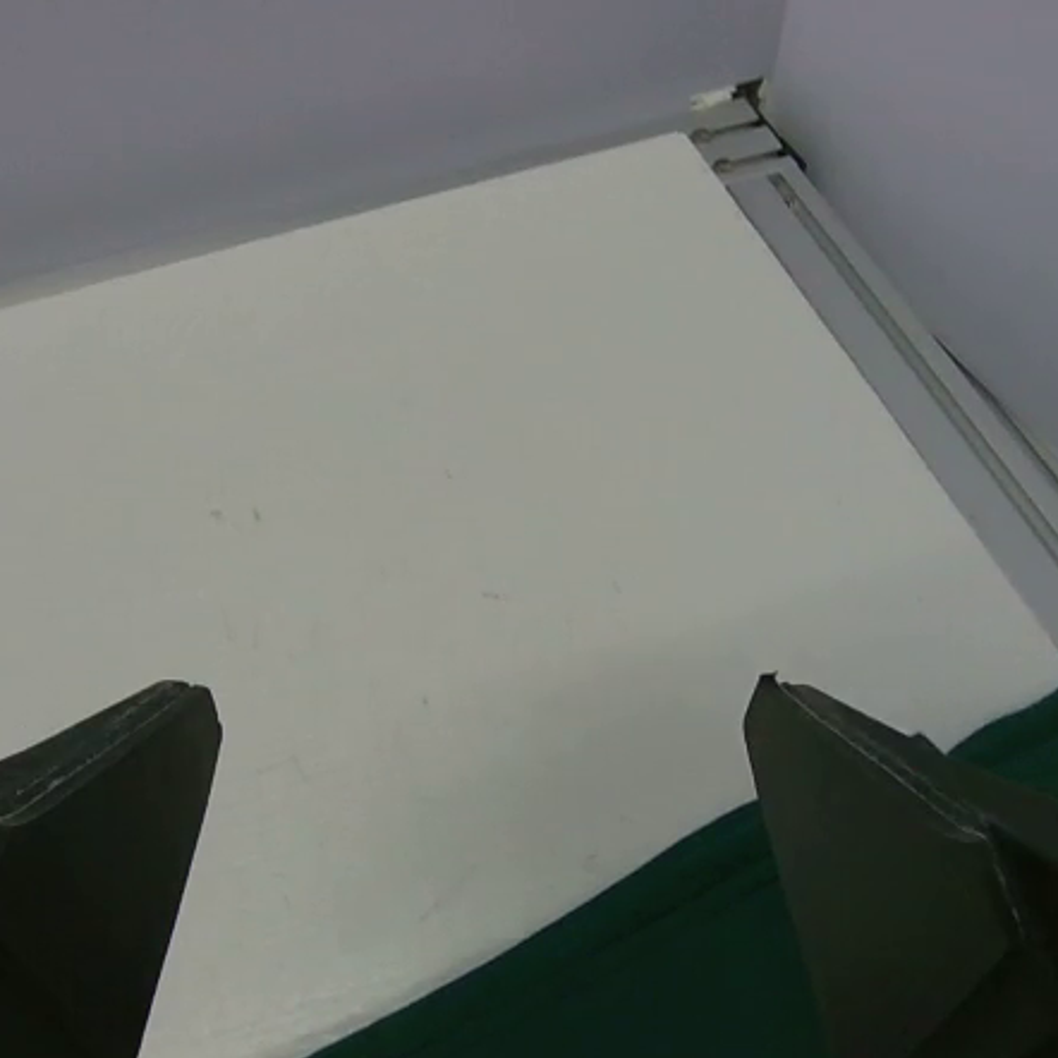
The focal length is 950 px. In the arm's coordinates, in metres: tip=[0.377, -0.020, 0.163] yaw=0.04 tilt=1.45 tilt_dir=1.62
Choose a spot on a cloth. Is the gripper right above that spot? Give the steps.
Cloth: pixel (647, 1023)
Spot straight below the gripper: (526, 925)
Error right in the image ≈ 0.034 m
Error up in the image ≈ -0.028 m
Image right, in the arm's axes = (cos(yaw), sin(yaw)) = (cos(0.04), sin(0.04)) = (0.999, 0.040)
Image up, in the arm's axes = (-sin(yaw), cos(yaw)) = (-0.040, 0.999)
Move = error right × image right + error up × image up = 0.034 × (0.999, 0.040) + (-0.028) × (-0.040, 0.999) = (0.035, -0.027) m
New position = tip + move = (0.377, -0.020) + (0.035, -0.027) = (0.412, -0.047) m
Length of the move = √(0.035² + (-0.027)²) = 0.044 m
Lined up (within 0.02 m)? 0.044 ≥ 0.02, so no
